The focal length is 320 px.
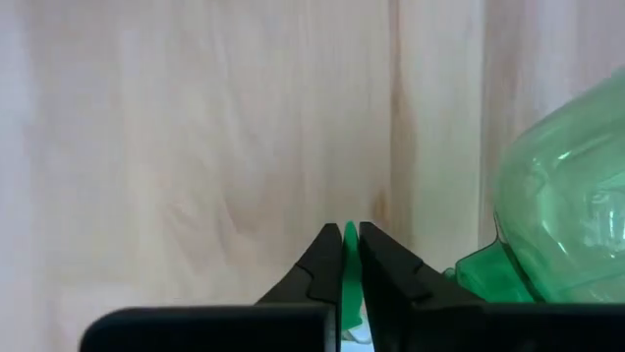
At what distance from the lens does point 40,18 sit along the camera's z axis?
6.43 inches

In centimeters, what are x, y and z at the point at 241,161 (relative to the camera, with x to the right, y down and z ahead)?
(-3.8, -0.8, 17.1)

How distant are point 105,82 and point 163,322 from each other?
0.567ft

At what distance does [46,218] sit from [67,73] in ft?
0.261

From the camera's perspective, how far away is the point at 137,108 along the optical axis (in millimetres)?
168

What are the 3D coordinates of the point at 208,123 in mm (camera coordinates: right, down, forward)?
(-55, -28, 169)

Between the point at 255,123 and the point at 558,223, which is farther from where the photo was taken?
the point at 255,123

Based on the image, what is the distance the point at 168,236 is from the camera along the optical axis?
0.175 m

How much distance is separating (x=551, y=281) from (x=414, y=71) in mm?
113

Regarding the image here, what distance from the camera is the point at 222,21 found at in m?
0.164

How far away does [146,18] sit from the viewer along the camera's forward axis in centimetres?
16.3

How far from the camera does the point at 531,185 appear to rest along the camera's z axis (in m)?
0.121

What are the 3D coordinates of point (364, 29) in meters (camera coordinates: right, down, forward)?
(0.027, -0.076, 0.164)

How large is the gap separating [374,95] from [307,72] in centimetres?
3.8

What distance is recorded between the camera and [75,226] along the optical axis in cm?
17.5

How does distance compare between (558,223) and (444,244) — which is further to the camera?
(444,244)

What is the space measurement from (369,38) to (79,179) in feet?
0.567

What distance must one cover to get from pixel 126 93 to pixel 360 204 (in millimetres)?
137

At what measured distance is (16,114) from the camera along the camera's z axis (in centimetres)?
16.8

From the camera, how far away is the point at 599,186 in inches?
4.66
